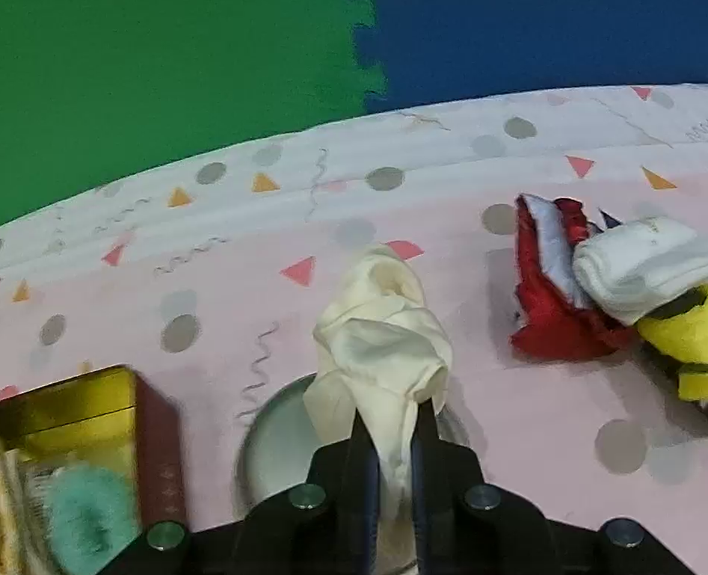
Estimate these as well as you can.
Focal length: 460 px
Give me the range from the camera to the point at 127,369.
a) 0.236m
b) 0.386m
a)
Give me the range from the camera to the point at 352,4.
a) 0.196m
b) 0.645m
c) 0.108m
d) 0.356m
d)
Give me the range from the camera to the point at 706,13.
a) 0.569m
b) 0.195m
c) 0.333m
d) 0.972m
c)
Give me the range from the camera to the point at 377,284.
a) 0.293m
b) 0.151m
b)
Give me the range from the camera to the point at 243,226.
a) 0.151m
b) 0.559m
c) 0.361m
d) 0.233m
c)
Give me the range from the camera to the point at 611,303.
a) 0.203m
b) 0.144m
a)
